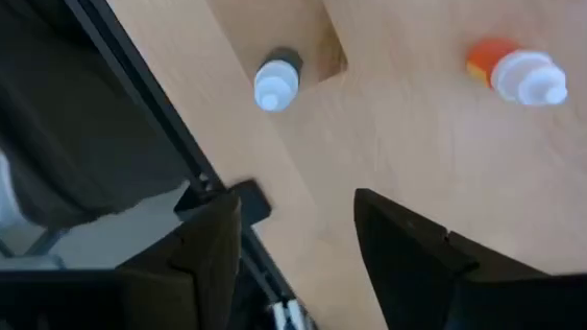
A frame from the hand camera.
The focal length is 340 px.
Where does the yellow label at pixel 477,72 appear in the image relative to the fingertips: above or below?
above
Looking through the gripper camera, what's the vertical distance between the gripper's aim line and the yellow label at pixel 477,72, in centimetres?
up 3.4 centimeters
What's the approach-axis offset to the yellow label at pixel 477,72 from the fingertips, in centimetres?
4.8 centimeters
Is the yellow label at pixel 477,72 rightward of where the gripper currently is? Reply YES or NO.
YES
